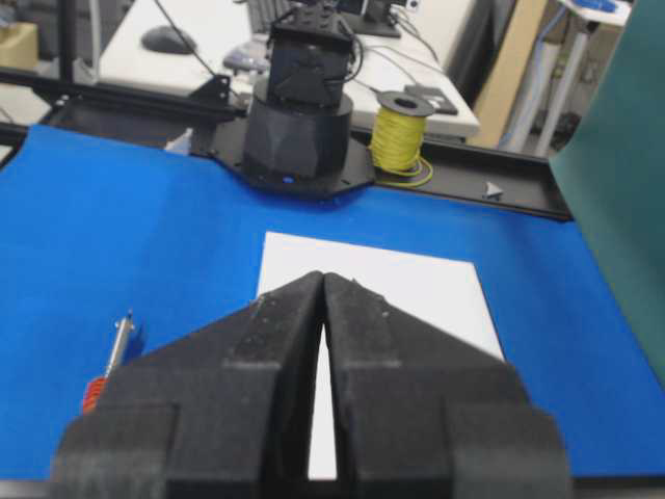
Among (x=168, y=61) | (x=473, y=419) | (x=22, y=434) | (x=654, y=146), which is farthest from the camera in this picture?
(x=168, y=61)

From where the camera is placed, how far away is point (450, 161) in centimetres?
97.9

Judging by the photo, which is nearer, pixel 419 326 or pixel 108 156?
pixel 419 326

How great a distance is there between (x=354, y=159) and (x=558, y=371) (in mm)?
368

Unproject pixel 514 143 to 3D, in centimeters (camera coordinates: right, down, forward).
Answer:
(59.1, -36.5, 213.9)

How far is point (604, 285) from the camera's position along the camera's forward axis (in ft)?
2.48

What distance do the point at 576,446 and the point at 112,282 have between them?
0.41 meters

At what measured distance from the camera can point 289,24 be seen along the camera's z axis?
63.9 centimetres

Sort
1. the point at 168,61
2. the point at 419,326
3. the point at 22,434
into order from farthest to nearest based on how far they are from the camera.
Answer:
the point at 168,61, the point at 22,434, the point at 419,326

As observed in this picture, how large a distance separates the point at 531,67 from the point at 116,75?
1.39 m

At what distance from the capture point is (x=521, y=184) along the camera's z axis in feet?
3.18

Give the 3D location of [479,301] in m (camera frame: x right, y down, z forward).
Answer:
(0.150, 0.042, 0.670)

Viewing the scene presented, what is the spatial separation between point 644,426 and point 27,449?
1.586 feet

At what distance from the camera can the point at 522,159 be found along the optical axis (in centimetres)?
99.6

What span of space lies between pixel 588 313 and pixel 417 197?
25.6cm

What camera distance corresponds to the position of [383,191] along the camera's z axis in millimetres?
844

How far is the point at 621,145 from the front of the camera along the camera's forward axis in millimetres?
724

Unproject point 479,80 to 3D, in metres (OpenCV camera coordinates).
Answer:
(0.435, -0.513, 1.938)

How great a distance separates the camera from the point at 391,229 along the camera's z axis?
0.77 meters

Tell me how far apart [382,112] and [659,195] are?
0.34 meters

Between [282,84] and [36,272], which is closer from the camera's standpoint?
[36,272]

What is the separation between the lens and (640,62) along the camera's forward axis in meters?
0.69
